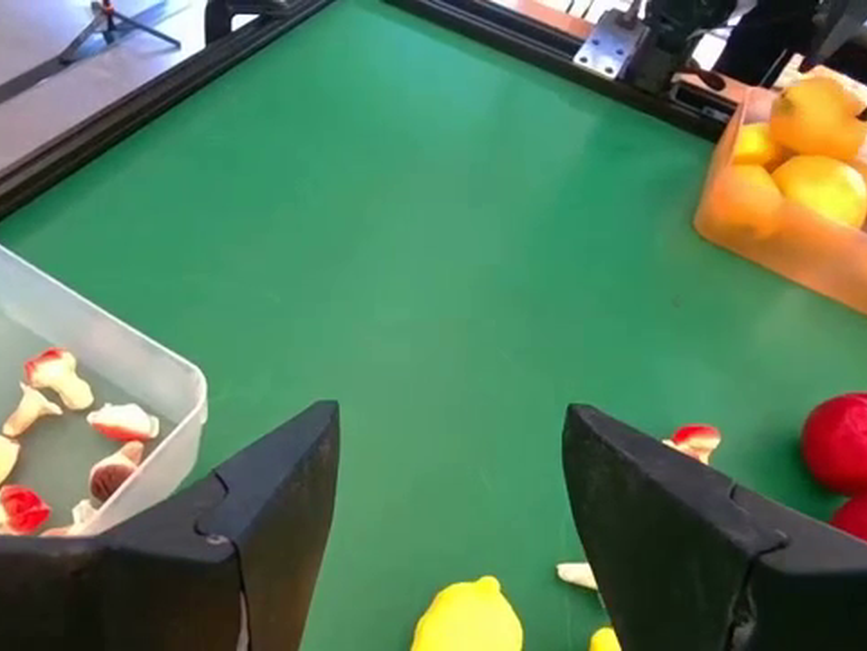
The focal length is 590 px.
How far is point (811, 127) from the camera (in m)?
0.53
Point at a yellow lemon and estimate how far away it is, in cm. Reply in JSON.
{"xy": [466, 622], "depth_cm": 25.6}
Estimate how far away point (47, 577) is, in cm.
3.6
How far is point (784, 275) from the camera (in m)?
0.52
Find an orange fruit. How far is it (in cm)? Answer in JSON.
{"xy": [820, 181], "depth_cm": 51.6}
